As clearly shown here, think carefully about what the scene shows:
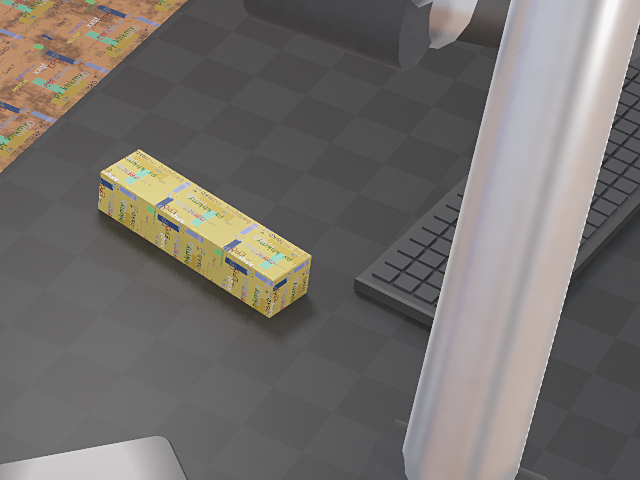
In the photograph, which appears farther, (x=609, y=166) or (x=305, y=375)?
(x=609, y=166)

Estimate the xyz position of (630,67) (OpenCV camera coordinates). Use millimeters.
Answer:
(276, -153, 2097)

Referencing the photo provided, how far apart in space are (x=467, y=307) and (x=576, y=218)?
8.3 cm

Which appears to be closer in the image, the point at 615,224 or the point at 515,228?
the point at 515,228

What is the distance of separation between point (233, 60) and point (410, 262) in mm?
316

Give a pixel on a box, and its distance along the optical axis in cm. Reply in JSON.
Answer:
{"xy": [204, 233], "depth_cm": 181.3}

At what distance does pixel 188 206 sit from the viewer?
6.026 feet

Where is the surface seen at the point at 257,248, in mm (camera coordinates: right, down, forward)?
(-48, 7, 1806)

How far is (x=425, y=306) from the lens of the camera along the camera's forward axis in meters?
1.812

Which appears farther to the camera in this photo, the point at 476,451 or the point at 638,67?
the point at 638,67

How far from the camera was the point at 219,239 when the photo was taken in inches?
71.23

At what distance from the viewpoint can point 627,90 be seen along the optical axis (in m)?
2.068

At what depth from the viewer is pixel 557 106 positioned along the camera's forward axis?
1285 mm

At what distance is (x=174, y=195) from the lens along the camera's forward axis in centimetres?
184.6

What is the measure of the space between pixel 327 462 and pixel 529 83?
48.3cm

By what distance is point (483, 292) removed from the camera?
4.420 feet

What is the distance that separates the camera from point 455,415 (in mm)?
1387

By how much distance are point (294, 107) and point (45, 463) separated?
0.495 meters
